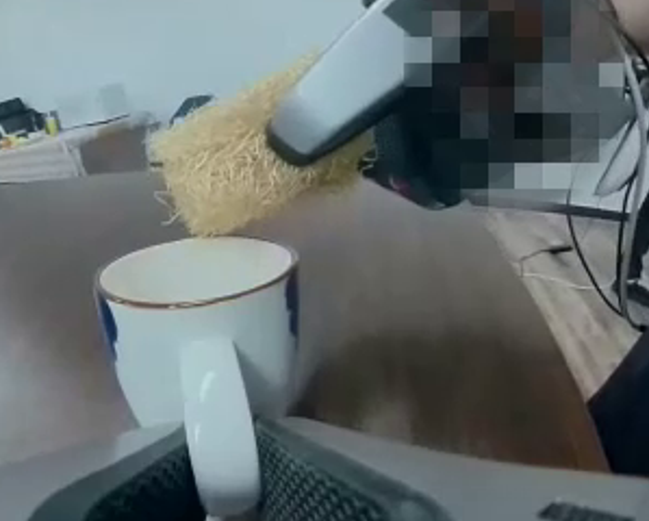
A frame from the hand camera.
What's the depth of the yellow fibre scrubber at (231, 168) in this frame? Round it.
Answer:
11 centimetres
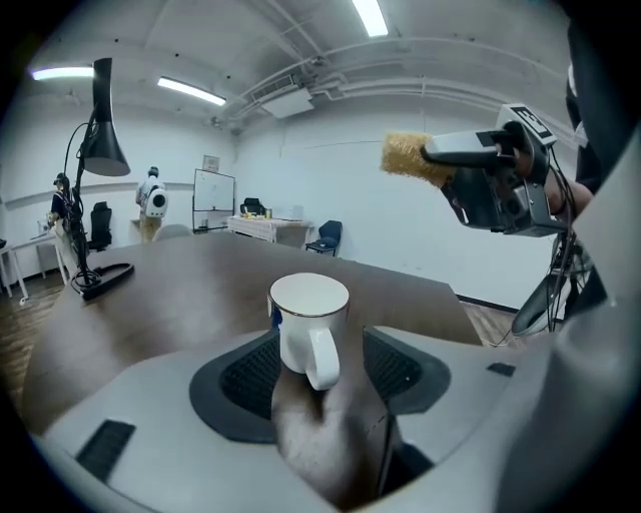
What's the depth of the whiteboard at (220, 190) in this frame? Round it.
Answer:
318 centimetres
